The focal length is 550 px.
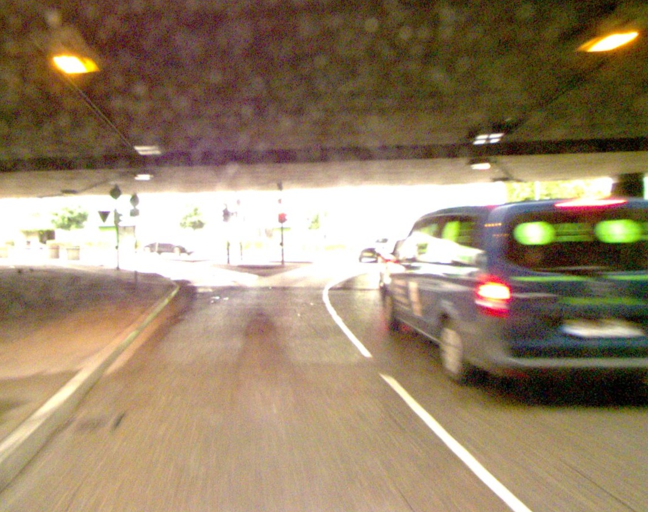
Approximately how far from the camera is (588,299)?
4.97 meters

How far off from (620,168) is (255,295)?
69.0 ft

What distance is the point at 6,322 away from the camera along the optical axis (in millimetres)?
9710

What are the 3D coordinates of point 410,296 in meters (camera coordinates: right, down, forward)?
(1.01, 0.51, 7.30)

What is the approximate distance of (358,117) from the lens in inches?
517

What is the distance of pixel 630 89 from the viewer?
12.1 meters

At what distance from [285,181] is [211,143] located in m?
11.7

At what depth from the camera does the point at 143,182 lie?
2531 centimetres

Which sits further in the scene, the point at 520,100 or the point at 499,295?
the point at 520,100

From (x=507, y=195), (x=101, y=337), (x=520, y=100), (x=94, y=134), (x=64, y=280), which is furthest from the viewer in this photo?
(x=507, y=195)

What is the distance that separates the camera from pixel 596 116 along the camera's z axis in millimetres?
14674

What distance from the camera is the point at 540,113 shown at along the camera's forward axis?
13798mm

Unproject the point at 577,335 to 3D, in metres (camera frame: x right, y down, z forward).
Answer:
(1.96, 0.63, 4.88)

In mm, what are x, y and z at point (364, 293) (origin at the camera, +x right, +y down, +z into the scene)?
(965, 1048, 15882)

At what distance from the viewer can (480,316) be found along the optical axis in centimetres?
512

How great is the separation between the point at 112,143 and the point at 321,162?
9.69 meters

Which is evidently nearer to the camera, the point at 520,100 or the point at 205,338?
the point at 205,338

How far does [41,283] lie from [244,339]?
1223cm

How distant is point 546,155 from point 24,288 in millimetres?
20168

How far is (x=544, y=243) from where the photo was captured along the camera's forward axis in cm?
502

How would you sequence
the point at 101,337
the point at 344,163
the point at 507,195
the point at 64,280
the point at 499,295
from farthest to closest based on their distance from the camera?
the point at 507,195 → the point at 344,163 → the point at 64,280 → the point at 101,337 → the point at 499,295

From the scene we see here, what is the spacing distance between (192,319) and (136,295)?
12.9 ft

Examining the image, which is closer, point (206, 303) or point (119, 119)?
point (119, 119)
